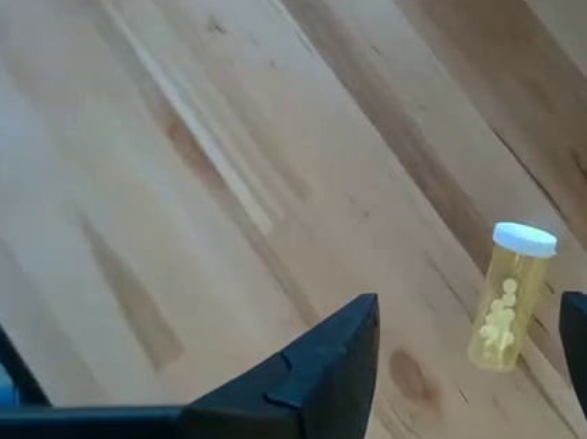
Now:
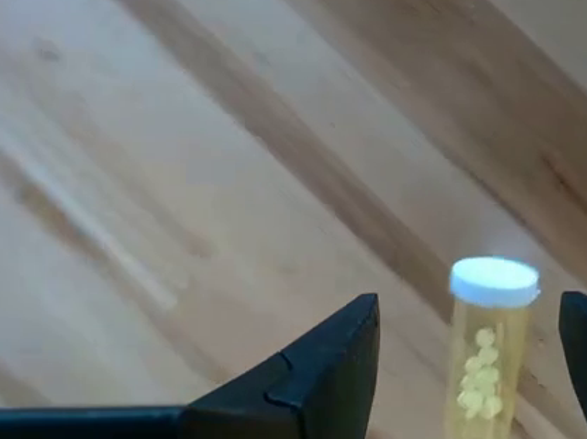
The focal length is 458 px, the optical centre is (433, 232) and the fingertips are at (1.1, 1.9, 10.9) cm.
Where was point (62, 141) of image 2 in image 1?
[212, 93]
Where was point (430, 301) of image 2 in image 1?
[471, 253]
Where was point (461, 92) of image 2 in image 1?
[522, 100]
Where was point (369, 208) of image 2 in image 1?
[438, 176]
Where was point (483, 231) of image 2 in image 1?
[521, 203]
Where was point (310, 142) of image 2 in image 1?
[402, 119]
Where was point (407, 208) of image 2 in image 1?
[467, 179]
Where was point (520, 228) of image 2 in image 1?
[549, 205]
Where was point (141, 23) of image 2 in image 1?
[290, 12]
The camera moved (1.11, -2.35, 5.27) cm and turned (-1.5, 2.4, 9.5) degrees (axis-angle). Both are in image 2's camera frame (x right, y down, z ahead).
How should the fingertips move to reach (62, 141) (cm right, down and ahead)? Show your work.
In image 1: (212, 93)
Lens distortion: small
With the camera's turn undone = (212, 93) rotated by (1.5, -2.4, -9.5) degrees = (164, 118)
Disparity in x = 164 − 62 = 102 px
Pixels from centre = 164 − 433 = -269 px
Depth = (focal length × move right − pixels from centre × move ahead) / disparity = (458 × 1.11 − (-269) × 5.27) / 102 = (508.38 − (-1417.63)) / 102 = 1926.01 / 102 = 18.9 cm
Right of the camera ≈ -15.6 cm
Down from the camera ≈ -3.8 cm
From the fingertips = (right, down, depth) − fingertips = (-15.6, -3.8, 18.9) − (1.1, 1.9, 10.9) = (-16.7, -5.7, 8.0) cm
If I closed now, would that point be between the fingertips? no
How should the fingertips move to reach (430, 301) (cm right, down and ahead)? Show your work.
In image 1: (471, 253)
Lens distortion: small
With the camera's turn undone = (471, 253) rotated by (1.5, -2.4, -9.5) degrees = (454, 236)
Disparity in y = 236 − 301 = -65 px
Pixels from centre = 236 − 232 = 4 px
Depth = (focal length × move down − pixels from centre × move ahead) / disparity = (458 × (-2.35) − 4 × 5.27) / (-65) = (-1076.3 − 21.08) / (-65) = -1097.38 / (-65) = 16.9 cm
Right of the camera = (x − centre x) × depth / focal length = (430 − 433) × 16.9 / 458 = -0.1 cm
Down from the camera = (y − centre y) × depth / focal length = (301 − 232) × 16.9 / 458 = 2.5 cm
From the fingertips = (right, down, depth) − fingertips = (-0.1, 2.5, 16.9) − (1.1, 1.9, 10.9) = (-1.2, 0.6, 6.0) cm
If I closed now, would that point be between the fingertips? no
